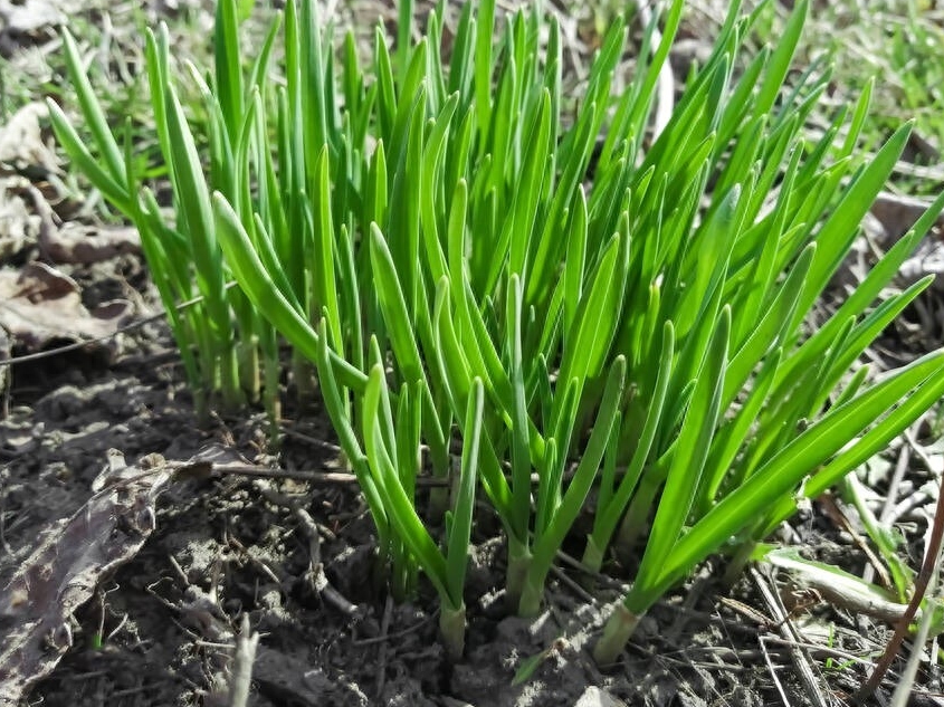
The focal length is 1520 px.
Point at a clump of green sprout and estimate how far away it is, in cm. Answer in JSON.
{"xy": [540, 282], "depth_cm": 34.3}
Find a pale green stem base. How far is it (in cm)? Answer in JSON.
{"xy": [516, 575], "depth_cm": 33.0}
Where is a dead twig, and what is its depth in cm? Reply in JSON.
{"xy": [921, 577], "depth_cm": 32.0}
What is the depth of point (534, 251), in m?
0.340
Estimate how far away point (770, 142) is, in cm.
34.7
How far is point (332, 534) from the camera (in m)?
0.350
